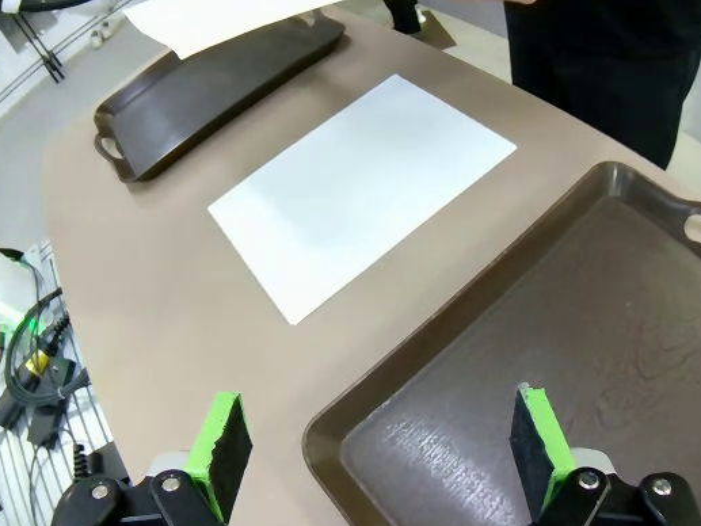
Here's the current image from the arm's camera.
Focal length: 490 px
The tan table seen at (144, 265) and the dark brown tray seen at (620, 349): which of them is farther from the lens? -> tan table
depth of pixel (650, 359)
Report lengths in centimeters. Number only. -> 33
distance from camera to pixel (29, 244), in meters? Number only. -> 2.29
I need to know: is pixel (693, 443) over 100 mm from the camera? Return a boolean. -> True
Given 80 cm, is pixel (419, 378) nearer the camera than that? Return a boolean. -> True
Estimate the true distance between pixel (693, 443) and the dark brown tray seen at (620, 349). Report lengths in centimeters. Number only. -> 10
